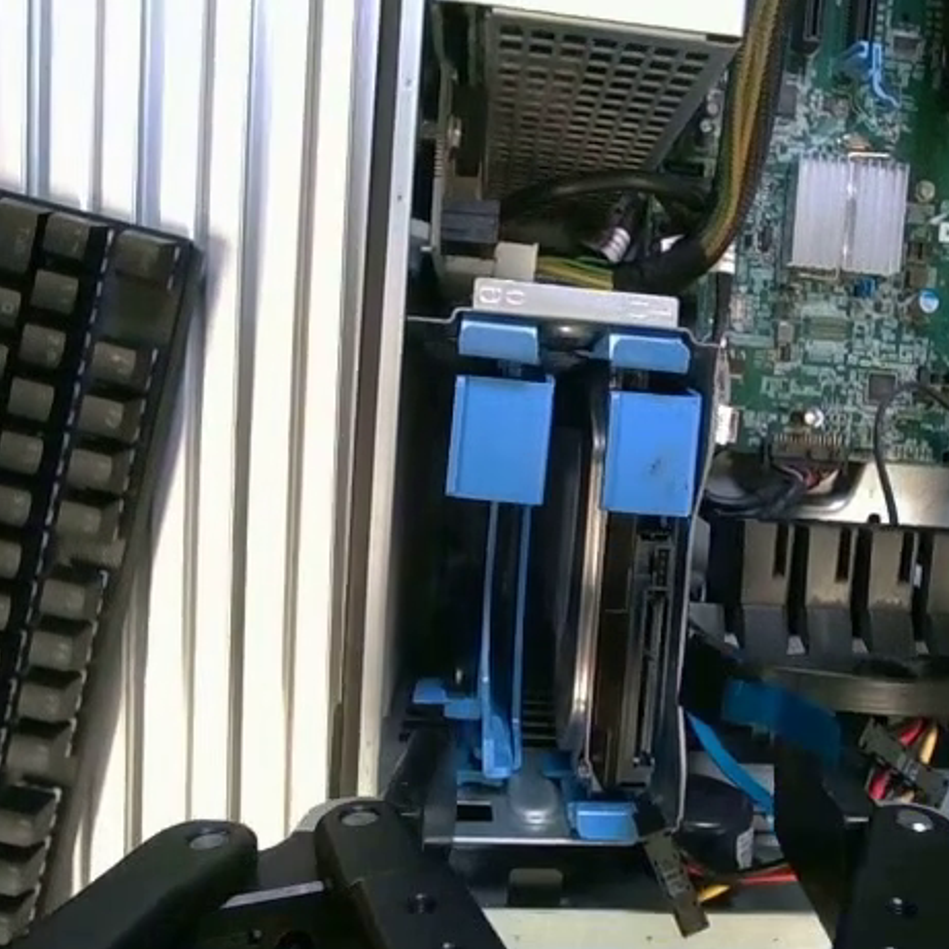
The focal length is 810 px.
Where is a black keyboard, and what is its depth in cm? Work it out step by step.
Location: (42, 311)
Endpoints: (48, 204), (48, 857)
Span in the image = 857 - 204 = 653 px
Physical span ≈ 24.3 cm
Distance = focal length · physical span / span in the image = 810 · 24.3 / 653 = 30.1 cm
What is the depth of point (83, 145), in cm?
31.1
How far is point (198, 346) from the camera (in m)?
0.321
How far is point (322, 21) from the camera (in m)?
0.316
